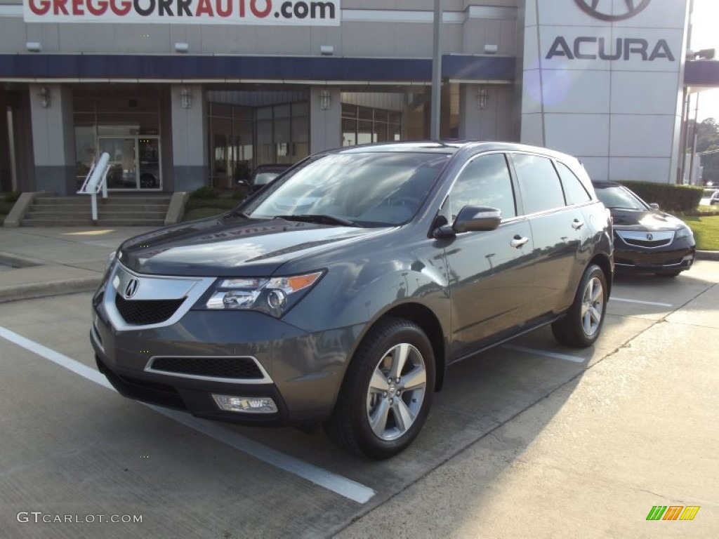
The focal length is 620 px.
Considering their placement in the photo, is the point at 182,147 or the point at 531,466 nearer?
the point at 531,466

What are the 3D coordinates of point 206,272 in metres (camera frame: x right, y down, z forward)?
(-0.77, 0.02, 3.12)

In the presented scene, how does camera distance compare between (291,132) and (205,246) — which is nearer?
(205,246)

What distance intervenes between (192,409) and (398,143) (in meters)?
2.71

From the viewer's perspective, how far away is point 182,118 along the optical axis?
731 inches

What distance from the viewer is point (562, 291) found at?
5129 mm

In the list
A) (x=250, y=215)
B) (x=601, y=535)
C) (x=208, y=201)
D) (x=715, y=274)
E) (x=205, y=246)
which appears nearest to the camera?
(x=601, y=535)

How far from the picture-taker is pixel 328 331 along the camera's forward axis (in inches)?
120

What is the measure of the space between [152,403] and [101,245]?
9.99 m

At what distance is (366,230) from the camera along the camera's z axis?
3.66 m

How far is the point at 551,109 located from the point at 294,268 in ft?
56.6

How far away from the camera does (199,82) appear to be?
18156 mm

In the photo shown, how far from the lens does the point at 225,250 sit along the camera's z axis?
11.0 ft

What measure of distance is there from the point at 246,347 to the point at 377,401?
0.88 meters

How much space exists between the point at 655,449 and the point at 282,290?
249 centimetres

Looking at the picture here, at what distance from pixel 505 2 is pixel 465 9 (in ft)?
4.08

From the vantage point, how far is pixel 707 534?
2.90m

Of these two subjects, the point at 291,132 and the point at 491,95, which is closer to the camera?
the point at 491,95

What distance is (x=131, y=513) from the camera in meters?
2.96

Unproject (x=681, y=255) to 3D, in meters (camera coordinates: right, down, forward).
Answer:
(4.80, -0.20, 9.24)

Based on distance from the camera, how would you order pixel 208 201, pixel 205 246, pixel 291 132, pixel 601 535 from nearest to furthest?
pixel 601 535 < pixel 205 246 < pixel 208 201 < pixel 291 132

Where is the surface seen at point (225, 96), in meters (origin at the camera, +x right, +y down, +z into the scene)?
(-5.36, -6.90, 24.70)

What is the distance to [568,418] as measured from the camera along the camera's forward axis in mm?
4180
